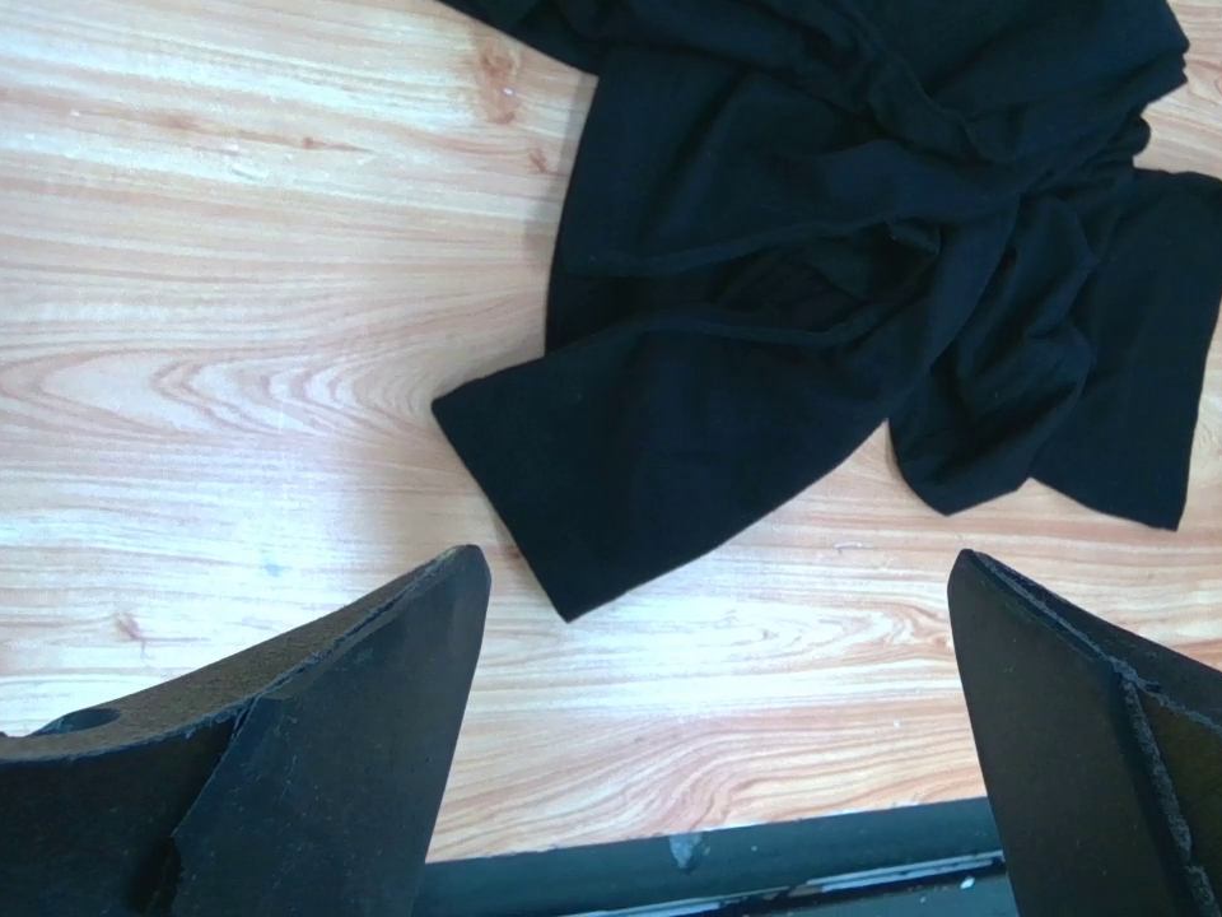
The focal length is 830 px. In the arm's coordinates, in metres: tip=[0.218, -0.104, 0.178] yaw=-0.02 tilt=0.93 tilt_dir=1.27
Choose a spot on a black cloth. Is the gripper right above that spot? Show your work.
Black cloth: at (808, 303)
Spot straight below the gripper: (564, 518)
Error right in the picture ≈ 0.096 m
Error up in the picture ≈ 0.085 m
Picture right, in the arm's axes = (cos(yaw), sin(yaw)) = (cos(-0.02), sin(-0.02)) = (1.000, -0.020)
Picture up, in the arm's axes = (-sin(yaw), cos(yaw)) = (0.020, 1.000)
Move = error right × picture right + error up × picture up = 0.096 × (1.000, -0.020) + 0.085 × (0.020, 1.000) = (0.098, 0.083) m
New position = tip + move = (0.218, -0.104) + (0.098, 0.083) = (0.316, -0.021) m
Distance to move = √(0.098² + 0.083²) = 0.128 m
Lined up (within 0.02 m)? 0.128 ≥ 0.02, so no
